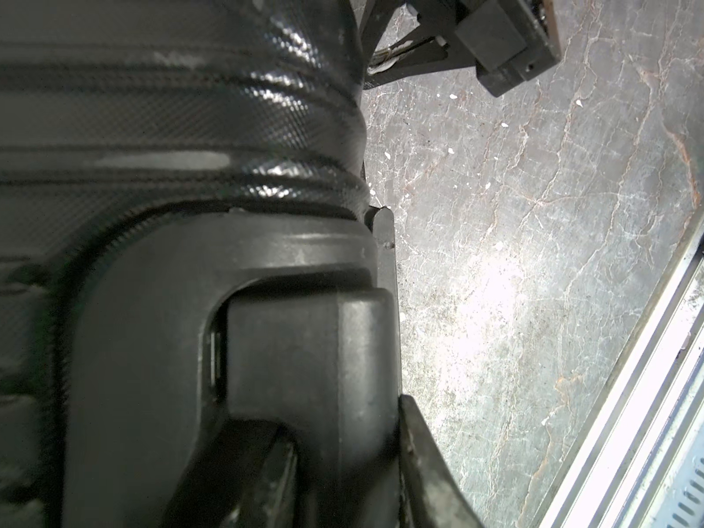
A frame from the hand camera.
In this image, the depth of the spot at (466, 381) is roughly 0.278 m.
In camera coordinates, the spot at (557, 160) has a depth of 0.286 m.
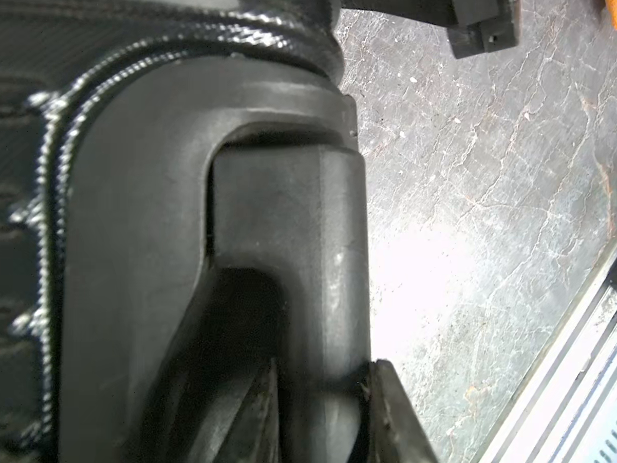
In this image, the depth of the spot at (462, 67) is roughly 0.313 m.
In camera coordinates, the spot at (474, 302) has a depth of 0.325 m.
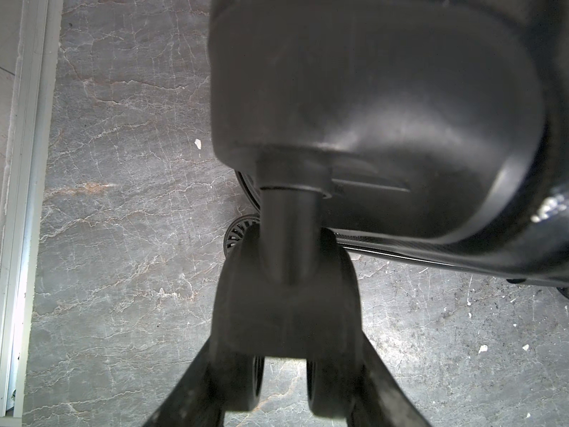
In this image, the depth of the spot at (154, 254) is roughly 0.251 m.
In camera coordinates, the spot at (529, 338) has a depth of 0.274 m.
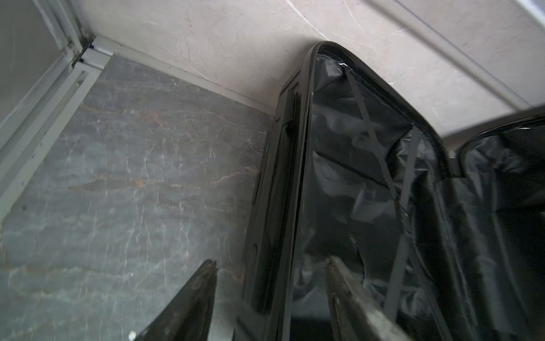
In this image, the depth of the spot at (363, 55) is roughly 0.284 m.
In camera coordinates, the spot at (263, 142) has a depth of 0.354 m.
